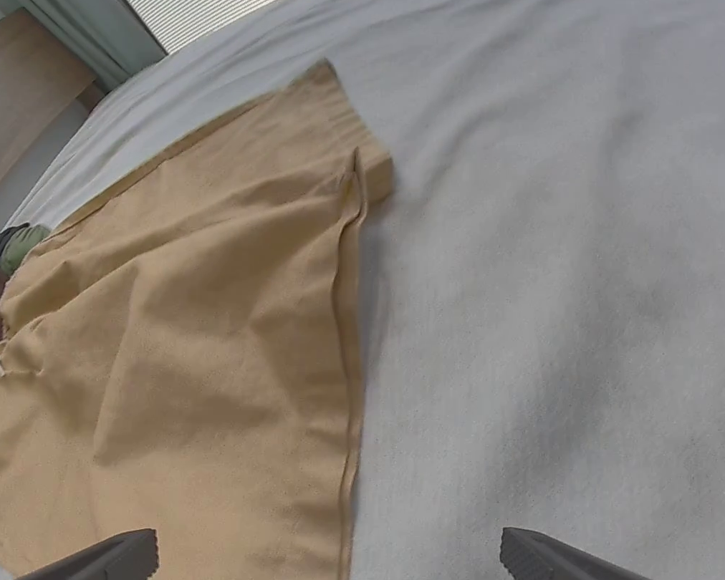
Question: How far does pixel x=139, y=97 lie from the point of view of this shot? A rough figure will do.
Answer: Roughly 29 inches from the viewpoint.

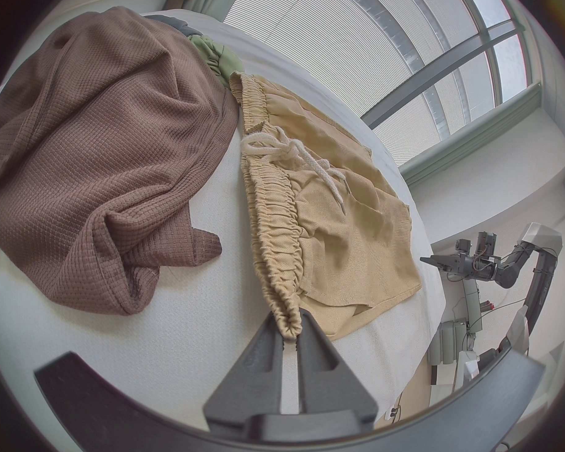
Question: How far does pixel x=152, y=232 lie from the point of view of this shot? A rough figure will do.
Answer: Roughly 3 inches from the viewpoint.

